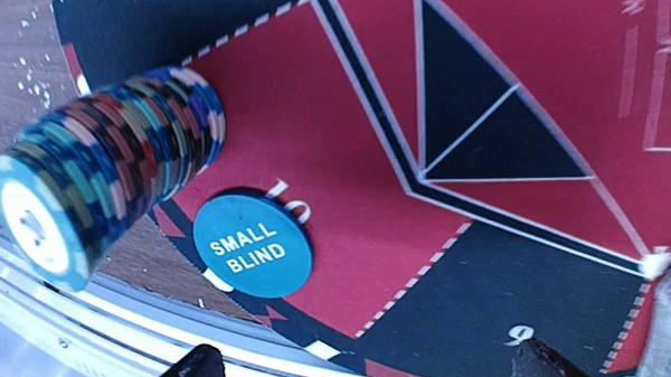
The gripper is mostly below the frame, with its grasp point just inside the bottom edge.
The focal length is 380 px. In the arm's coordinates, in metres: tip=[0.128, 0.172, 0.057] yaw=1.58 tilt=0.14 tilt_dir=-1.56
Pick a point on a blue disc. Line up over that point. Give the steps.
Blue disc: pixel (252, 241)
Spot straight below the gripper: (385, 262)
Error right in the picture ≈ -0.049 m
Error up in the picture ≈ 0.008 m
Picture right, in the arm's axes = (cos(yaw), sin(yaw)) = (cos(1.58), sin(1.58)) = (-0.009, 1.000)
Picture up, in the arm's axes = (-sin(yaw), cos(yaw)) = (-1.000, -0.009)
Move = error right × picture right + error up × picture up = -0.049 × (-0.009, 1.000) + 0.008 × (-1.000, -0.009) = (-0.008, -0.049) m
Goal = tip + move = (0.128, 0.172) + (-0.008, -0.049) = (0.120, 0.123) m
Distance to move = √((-0.008)² + (-0.049)²) = 0.050 m
Lined up before the move (within 0.02 m)? 0.050 ≥ 0.02, so no
